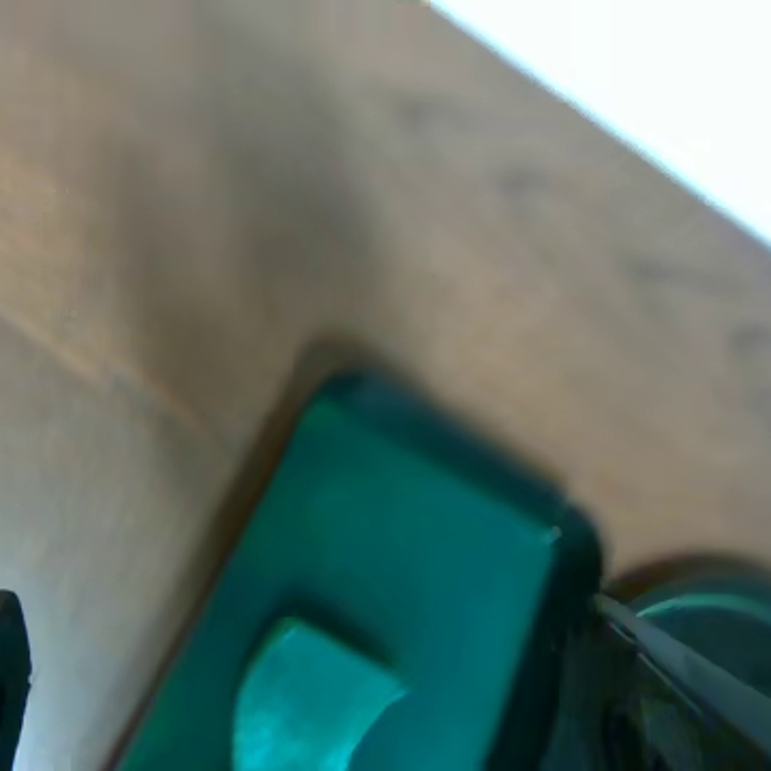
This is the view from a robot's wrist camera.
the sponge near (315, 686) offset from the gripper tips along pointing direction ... 155 millimeters.
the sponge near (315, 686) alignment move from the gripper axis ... 9 millimeters to the right, 191 millimeters down.
